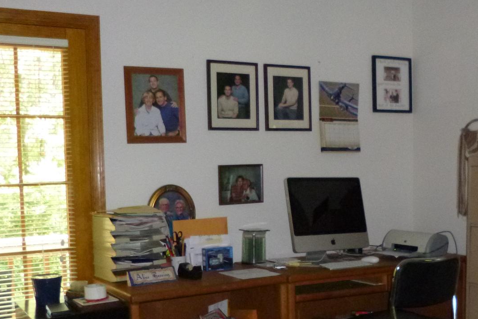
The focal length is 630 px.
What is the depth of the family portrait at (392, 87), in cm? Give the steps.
Endpoints: (391, 56), (391, 112)
True size ~ 36.5 cm
Size in the image = 112 - 56 = 56 px
Distance from the camera = focal length * true size / size in the image = 630 * 36.5 / 56 = 410.6 cm
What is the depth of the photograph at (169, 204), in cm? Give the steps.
Endpoints: (148, 202), (194, 202)
True size ~ 24.4 cm
Size in the image = 194 - 148 = 46 px
Distance from the camera = focal length * true size / size in the image = 630 * 24.4 / 46 = 334.2 cm
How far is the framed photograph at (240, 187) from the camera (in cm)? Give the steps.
Endpoints: (218, 184), (262, 184)
True size ~ 25.1 cm
Size in the image = 262 - 218 = 44 px
Distance from the camera = focal length * true size / size in the image = 630 * 25.1 / 44 = 359.4 cm
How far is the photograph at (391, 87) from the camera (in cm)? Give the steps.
Endpoints: (391, 56), (391, 112)
True size ~ 36.3 cm
Size in the image = 112 - 56 = 56 px
Distance from the camera = focal length * true size / size in the image = 630 * 36.3 / 56 = 408.4 cm
